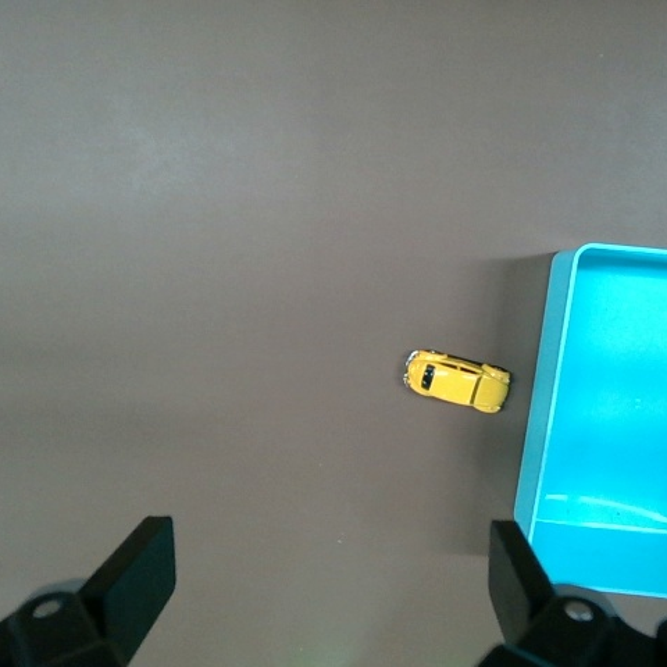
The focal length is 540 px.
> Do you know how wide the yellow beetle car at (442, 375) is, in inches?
Approximately 1.8 inches.
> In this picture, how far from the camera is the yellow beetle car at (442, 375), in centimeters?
Approximately 54.1 centimeters.
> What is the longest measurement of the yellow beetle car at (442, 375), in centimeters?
Approximately 10.7 centimeters.
